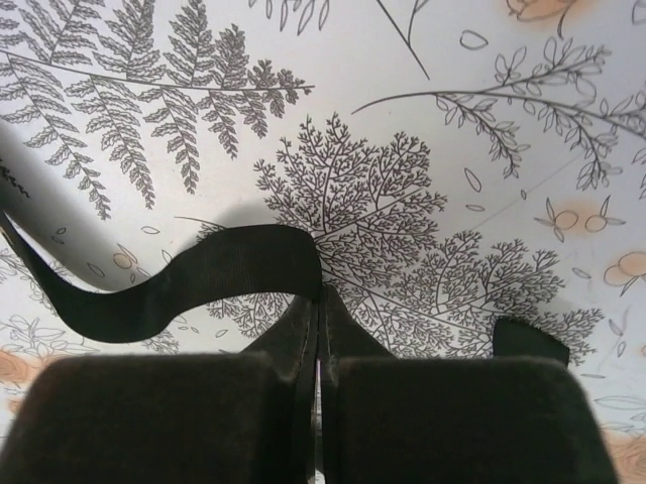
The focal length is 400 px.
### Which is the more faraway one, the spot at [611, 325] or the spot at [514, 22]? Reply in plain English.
Looking at the spot at [611, 325] and the spot at [514, 22], the one further back is the spot at [611, 325].

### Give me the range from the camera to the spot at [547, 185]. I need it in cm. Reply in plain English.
The spot at [547, 185] appears at a camera distance of 11.9 cm.

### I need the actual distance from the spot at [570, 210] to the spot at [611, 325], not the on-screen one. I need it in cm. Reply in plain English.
Going straight from the spot at [570, 210] to the spot at [611, 325] covers 5.5 cm.

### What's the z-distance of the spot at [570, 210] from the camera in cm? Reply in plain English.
The image puts the spot at [570, 210] at a depth of 12.2 cm.

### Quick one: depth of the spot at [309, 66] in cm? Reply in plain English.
The depth at the spot at [309, 66] is 10.9 cm.

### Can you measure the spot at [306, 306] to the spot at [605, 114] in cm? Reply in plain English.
The direct distance between the spot at [306, 306] and the spot at [605, 114] works out to 9.8 cm.

